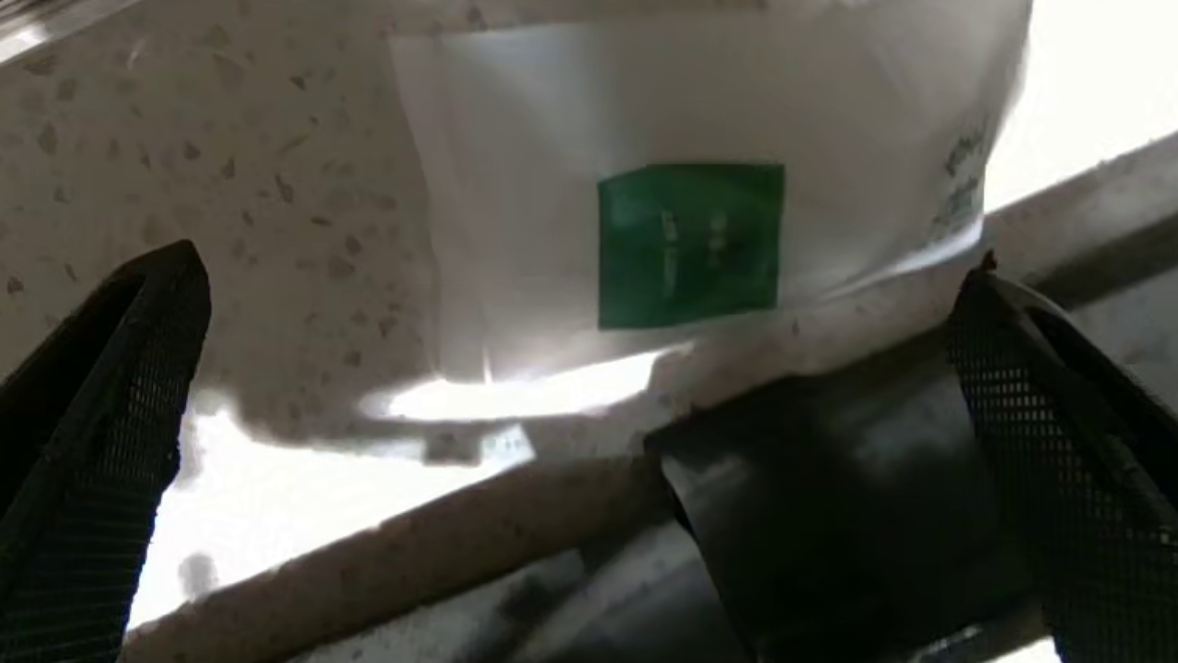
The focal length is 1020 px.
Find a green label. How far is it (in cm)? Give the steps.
Pixel: (692, 219)
Opposite edges: (600, 247), (778, 245)
Size in pixels = sqrt((778 - 600)^2 + (247 - 245)^2) = 178 px
Actual size ≈ 2.6 cm
Distance = focal length * actual size / size in pixels = 1020 * 2.6 / 178 = 14.9 cm
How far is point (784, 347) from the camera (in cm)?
18.1
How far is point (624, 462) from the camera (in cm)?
18.7
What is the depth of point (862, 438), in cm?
16.1
